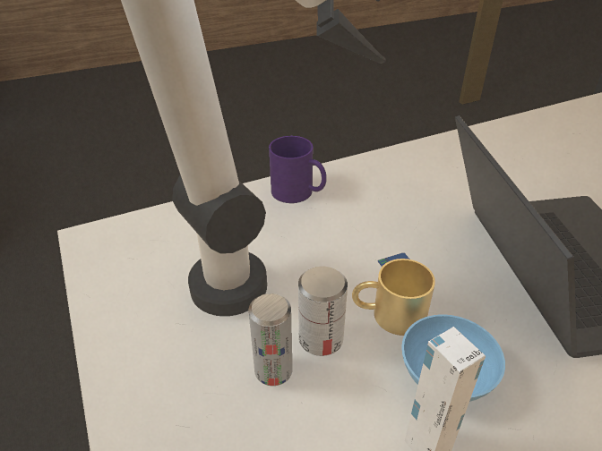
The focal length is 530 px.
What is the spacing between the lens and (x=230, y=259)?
772 mm

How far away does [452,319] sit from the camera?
29.50 inches

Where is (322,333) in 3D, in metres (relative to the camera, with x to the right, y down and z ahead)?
(0.030, 0.147, 0.721)

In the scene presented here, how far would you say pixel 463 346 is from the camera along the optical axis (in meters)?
0.526

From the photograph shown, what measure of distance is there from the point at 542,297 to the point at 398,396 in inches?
10.46

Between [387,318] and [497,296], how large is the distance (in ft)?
0.662

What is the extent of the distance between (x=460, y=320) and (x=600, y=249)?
349 millimetres

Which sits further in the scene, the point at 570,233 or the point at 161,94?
the point at 570,233

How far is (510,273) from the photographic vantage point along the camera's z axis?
2.906ft

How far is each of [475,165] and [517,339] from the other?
0.926 feet

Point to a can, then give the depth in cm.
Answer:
(271, 338), 65.0 cm

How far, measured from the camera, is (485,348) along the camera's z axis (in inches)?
28.67

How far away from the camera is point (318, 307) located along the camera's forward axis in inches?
27.08

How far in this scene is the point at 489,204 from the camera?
2.863 feet

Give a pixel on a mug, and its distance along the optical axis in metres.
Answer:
[403,284], 0.826 metres

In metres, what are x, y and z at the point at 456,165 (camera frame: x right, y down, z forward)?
(0.335, -0.131, 1.140)

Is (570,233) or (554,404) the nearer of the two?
(554,404)

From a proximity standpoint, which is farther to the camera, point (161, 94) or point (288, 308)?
point (288, 308)

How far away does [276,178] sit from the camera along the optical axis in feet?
3.320
